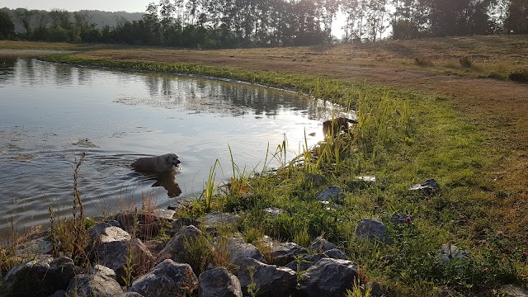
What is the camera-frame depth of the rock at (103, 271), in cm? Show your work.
Edges: (90, 268), (116, 275)
Actual size across the view ≈ 25.9 cm
Size in pixels = √((116 − 90)² + (275 − 268)²) = 27 px
Focal length ≈ 470 px
Distance from the camera = focal length × actual size ÷ size in pixels = 470 × 25.9 ÷ 27 = 450.9 cm
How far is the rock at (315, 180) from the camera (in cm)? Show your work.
Edges: (305, 179), (326, 181)
Actual size across the view ≈ 38.7 cm
Size in pixels = √((326 − 305)² + (181 − 179)²) = 21 px
Distance from the camera = focal length × actual size ÷ size in pixels = 470 × 38.7 ÷ 21 = 866.1 cm
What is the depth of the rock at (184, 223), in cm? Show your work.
Edges: (172, 227), (200, 222)
Actual size across the view ≈ 37.6 cm
Size in pixels = √((200 − 172)² + (227 − 222)²) = 28 px
Distance from the camera = focal length × actual size ÷ size in pixels = 470 × 37.6 ÷ 28 = 631.1 cm
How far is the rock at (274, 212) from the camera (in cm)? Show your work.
Edges: (263, 209), (283, 213)
Actual size across the view ≈ 29.9 cm
Size in pixels = √((283 − 263)² + (213 − 209)²) = 20 px
Distance from the camera = focal length × actual size ÷ size in pixels = 470 × 29.9 ÷ 20 = 702.6 cm
